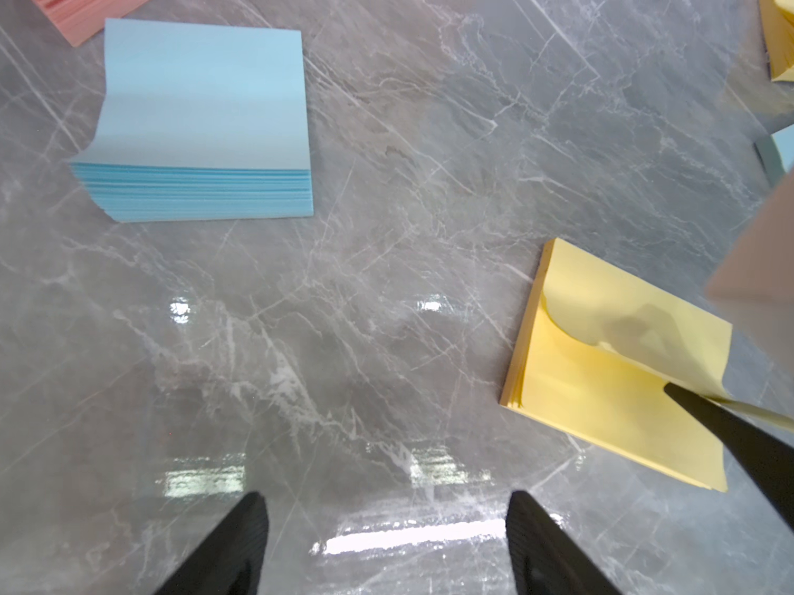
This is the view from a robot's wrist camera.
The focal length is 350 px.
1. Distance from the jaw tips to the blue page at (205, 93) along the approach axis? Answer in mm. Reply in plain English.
For the fingertips to be even with the blue page at (205, 93), the arm must advance 104 millimetres.
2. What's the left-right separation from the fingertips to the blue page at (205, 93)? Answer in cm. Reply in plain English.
The left-right offset of the blue page at (205, 93) with respect to the end effector is 7.5 centimetres left.
